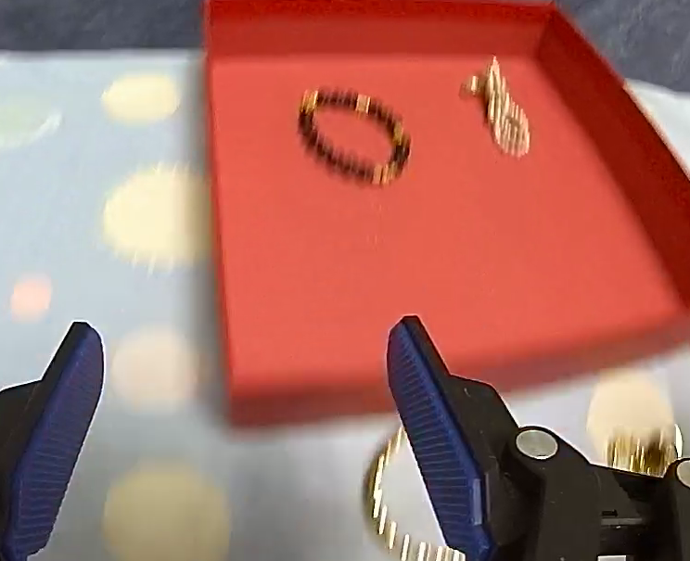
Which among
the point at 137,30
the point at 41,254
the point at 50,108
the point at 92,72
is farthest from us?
the point at 137,30

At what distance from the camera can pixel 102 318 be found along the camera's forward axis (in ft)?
0.746

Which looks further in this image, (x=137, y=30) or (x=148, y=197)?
(x=137, y=30)

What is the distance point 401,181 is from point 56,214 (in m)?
0.177

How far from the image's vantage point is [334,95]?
0.321 m

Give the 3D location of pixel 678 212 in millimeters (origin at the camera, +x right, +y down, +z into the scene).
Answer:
(182, -28, 272)

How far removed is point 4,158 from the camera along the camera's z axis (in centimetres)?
26.7

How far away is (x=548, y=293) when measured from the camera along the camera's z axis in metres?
0.271

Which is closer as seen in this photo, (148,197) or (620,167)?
(148,197)

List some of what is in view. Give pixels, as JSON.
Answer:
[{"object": "dark bead bracelet", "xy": [352, 147]}, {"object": "red tray", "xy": [476, 355]}, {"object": "pearl necklace", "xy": [501, 115]}]

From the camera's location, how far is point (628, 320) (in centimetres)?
26.7

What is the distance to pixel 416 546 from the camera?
0.197 m

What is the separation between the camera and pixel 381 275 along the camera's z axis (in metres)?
0.263

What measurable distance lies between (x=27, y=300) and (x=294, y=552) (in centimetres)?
15.4

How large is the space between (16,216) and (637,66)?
0.920 m

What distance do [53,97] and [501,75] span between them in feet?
0.918

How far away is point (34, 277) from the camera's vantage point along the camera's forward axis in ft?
0.762

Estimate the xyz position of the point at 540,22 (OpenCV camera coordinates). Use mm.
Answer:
(143, -172, 357)
